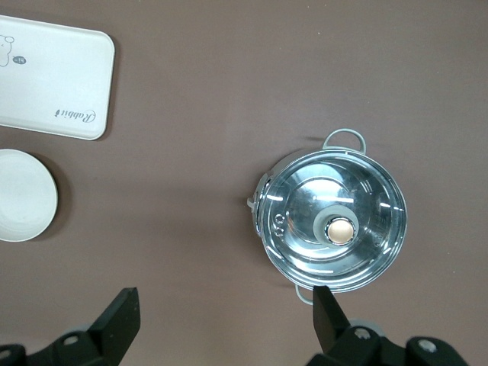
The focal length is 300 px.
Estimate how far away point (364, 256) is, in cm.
53.1
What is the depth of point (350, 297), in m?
0.628
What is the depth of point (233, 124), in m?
0.603
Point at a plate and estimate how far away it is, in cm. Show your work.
Pixel: (24, 196)
Edges: (29, 154), (29, 239)
Size in pixels = 239 - 154 = 85 px
Physical size ~ 18.3 cm
Distance from the camera = focal length * physical size / size in pixels = 300 * 18.3 / 85 = 64.6 cm
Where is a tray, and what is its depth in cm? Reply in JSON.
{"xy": [52, 75], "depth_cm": 60.8}
